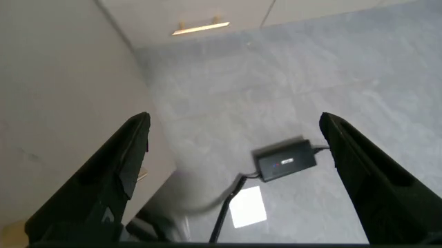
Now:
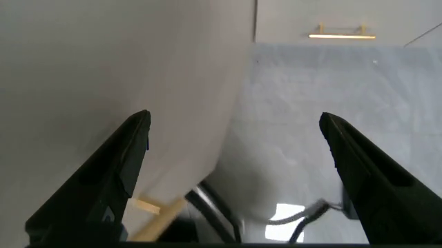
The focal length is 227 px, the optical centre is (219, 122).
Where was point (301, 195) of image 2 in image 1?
[221, 176]
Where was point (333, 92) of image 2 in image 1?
[223, 77]
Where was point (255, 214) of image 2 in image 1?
[186, 207]
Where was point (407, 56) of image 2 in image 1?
[271, 34]
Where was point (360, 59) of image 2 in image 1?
[237, 44]
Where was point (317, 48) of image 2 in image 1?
[198, 42]
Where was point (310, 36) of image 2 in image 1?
[174, 33]
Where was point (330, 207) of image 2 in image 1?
[247, 177]
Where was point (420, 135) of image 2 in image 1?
[298, 96]
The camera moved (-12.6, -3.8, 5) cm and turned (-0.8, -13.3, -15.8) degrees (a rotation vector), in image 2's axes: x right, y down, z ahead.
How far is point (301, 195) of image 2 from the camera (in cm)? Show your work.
Same point in image 1: (221, 176)
Lens distortion: small
With the camera's turn undone = (221, 176) rotated by (0.8, 13.3, 15.8) degrees = (259, 180)
Shift in x = 259 − 301 = -42 px
Pixels from centre = 259 − 219 = 40 px
Depth = (focal length × move right − pixels from centre × move ahead) / shift = (227 × (-12.6) − 40 × 5) / (-42) = (-2860.2 − 200) / (-42) = -3060.2 / (-42) = 72.9 cm
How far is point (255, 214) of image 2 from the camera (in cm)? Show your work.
Same point in image 1: (186, 207)
Lens distortion: small
With the camera's turn undone = (186, 207) rotated by (0.8, 13.3, 15.8) degrees = (217, 197)
Shift in x = 217 − 255 = -38 px
Pixels from centre = 217 − 219 = -2 px
Depth = (focal length × move right − pixels from centre × move ahead) / shift = (227 × (-12.6) − (-2) × 5) / (-38) = (-2860.2 − (-10)) / (-38) = -2850.2 / (-38) = 75.0 cm
